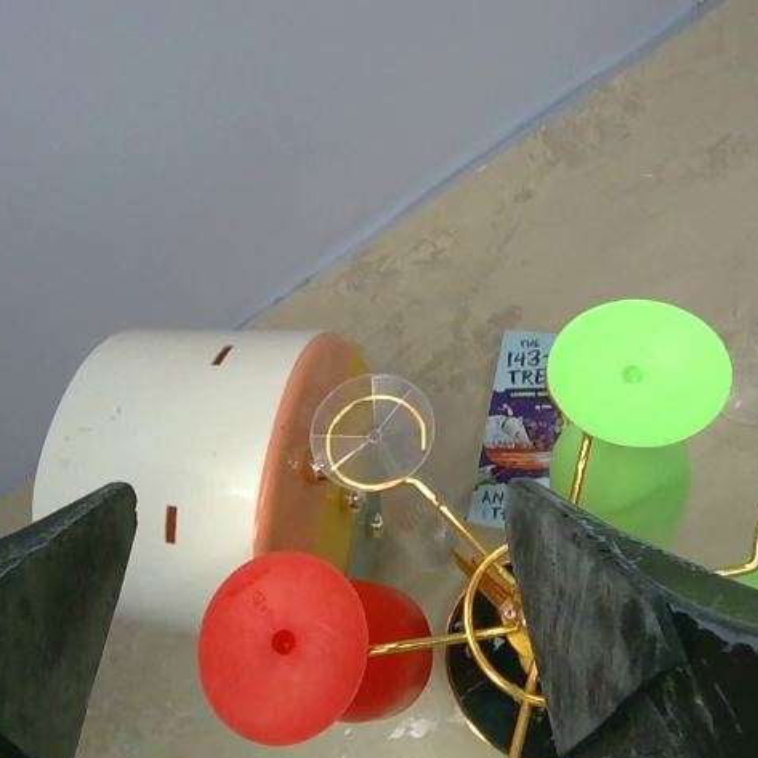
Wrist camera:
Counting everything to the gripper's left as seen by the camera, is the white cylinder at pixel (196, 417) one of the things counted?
Yes.
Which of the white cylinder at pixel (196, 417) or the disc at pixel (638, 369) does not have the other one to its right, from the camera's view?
The disc.
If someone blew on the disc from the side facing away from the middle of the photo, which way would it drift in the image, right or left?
Left.
